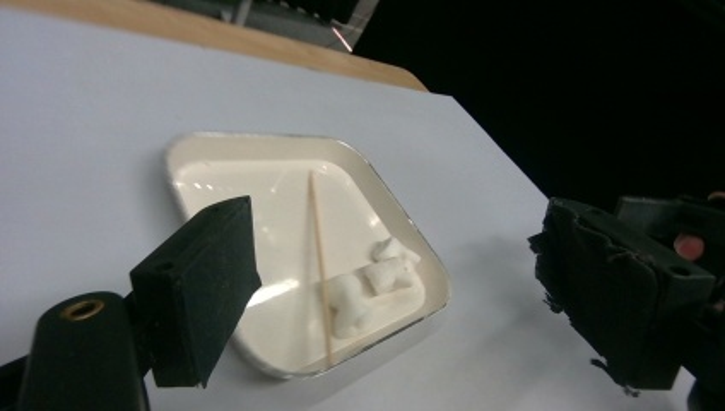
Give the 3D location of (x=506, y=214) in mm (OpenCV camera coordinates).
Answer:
(160, 10, 410)

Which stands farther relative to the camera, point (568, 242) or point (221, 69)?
point (221, 69)

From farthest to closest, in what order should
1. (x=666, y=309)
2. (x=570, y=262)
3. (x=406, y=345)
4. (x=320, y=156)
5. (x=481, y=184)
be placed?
(x=481, y=184), (x=320, y=156), (x=406, y=345), (x=570, y=262), (x=666, y=309)

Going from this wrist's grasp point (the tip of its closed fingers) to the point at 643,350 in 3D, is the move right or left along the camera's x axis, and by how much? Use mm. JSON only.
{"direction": "right", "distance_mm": 42}

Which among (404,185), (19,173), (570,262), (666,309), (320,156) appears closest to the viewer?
(666,309)

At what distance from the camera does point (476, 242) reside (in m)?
0.34

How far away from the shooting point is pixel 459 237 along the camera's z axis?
328 millimetres

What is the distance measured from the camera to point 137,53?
0.872ft

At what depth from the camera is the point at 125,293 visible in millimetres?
157

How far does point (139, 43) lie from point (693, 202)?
0.40 meters

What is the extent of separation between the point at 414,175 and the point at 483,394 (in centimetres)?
19.9

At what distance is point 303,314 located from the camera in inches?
7.63

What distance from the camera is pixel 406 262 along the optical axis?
0.788 feet

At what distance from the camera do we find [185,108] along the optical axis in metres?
0.25

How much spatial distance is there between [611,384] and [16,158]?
418mm

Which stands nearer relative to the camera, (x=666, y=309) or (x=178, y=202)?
(x=666, y=309)

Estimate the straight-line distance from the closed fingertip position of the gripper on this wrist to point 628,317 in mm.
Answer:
61

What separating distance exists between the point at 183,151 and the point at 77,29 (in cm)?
13.4

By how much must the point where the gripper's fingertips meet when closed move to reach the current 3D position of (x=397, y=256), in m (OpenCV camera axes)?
(0.013, 0.025, 0.128)

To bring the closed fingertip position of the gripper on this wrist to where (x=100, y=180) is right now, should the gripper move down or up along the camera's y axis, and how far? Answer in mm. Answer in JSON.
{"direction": "up", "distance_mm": 20}

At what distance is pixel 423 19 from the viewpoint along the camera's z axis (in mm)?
1196

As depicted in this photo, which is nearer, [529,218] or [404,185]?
[404,185]

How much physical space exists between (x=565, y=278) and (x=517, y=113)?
3.158ft

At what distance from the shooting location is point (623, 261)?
72 mm

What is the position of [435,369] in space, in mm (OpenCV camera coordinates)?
(42, 95, 216)

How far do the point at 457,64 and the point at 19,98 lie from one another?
1.07 m

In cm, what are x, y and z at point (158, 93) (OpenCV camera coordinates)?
(-13.8, -7.6, 25.0)
